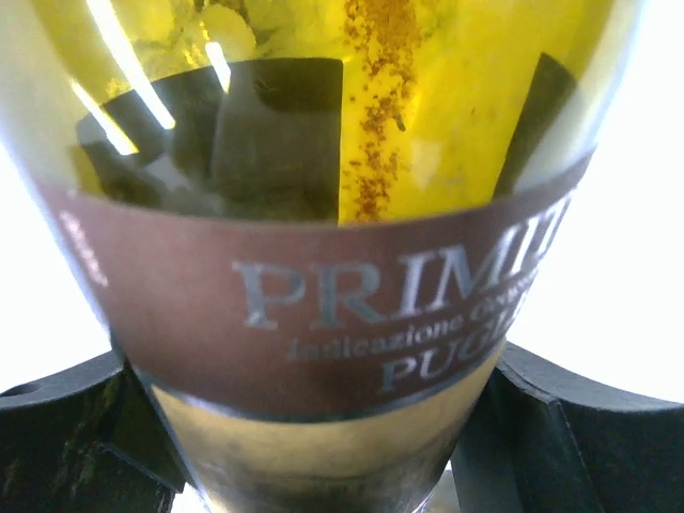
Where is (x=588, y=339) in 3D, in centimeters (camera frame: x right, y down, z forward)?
(14.7, 4.7, 25.0)

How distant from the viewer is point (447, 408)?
0.033 meters

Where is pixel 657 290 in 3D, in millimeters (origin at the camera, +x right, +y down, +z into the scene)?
(167, 15, 221)

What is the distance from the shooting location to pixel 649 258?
0.222m

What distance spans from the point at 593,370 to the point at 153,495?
28.0cm

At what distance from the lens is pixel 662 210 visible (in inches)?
8.44

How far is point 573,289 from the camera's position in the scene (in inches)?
9.91

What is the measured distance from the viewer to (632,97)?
8.51 inches

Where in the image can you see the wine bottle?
(353, 310)

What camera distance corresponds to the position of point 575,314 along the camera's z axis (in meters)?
0.253

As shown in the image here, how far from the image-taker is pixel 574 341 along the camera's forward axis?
256 millimetres

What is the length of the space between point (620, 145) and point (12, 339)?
0.539m

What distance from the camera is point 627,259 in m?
0.229
